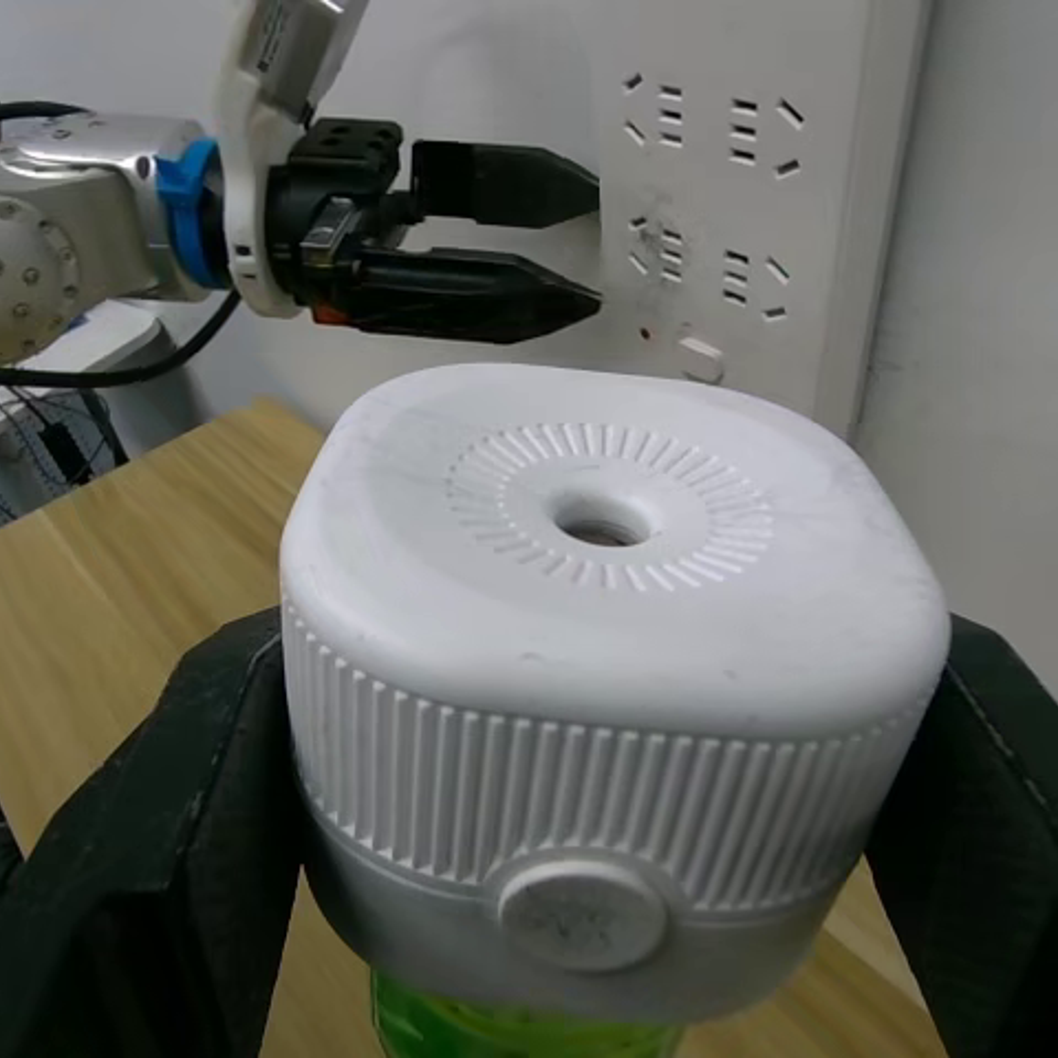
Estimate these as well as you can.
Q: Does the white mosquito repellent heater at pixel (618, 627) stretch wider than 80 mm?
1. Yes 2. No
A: 2
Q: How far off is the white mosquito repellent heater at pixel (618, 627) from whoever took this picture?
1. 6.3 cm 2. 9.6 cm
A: 1
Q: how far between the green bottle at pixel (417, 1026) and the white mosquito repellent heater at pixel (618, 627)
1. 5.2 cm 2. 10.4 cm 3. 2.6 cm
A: 1
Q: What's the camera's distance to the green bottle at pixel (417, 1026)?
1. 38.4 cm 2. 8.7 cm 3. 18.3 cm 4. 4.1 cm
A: 2
